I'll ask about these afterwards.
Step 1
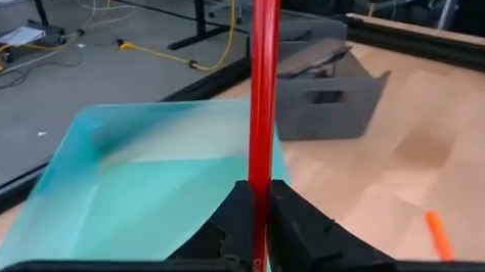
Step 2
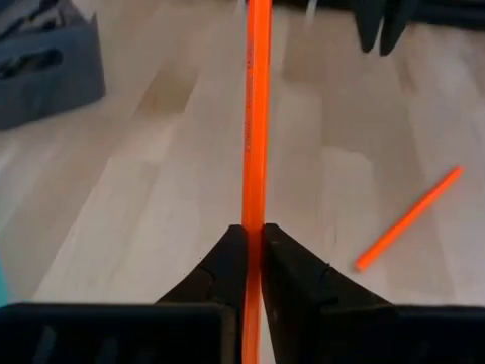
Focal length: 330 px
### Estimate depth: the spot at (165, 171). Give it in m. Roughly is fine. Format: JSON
{"value_m": 0.3}

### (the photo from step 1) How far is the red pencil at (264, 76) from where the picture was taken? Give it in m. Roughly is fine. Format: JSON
{"value_m": 0.1}

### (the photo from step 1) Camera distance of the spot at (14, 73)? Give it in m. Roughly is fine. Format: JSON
{"value_m": 2.5}

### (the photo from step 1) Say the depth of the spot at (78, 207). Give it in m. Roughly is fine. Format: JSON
{"value_m": 0.3}

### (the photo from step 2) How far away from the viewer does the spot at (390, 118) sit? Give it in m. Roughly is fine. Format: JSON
{"value_m": 0.4}

